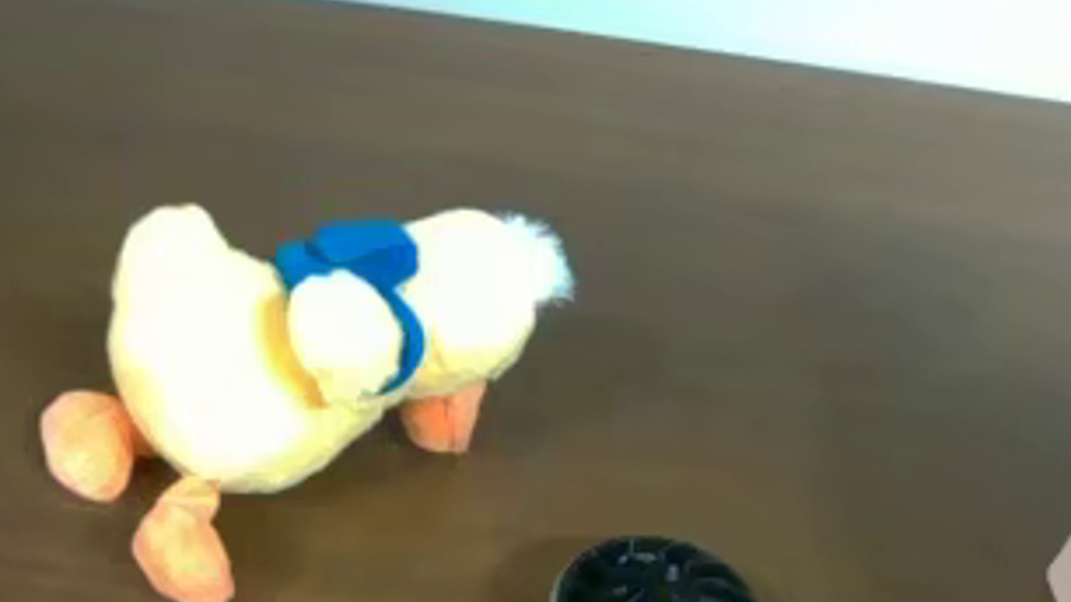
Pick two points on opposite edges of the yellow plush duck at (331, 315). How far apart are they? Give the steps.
Actual span ≈ 13.7 cm
Edge pixels: (66, 488), (485, 215)
Span in the image = √((485 - 66)² + (488 - 215)²) = 500 px
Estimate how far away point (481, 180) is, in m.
0.463
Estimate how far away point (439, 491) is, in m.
0.329
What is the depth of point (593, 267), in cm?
42.3
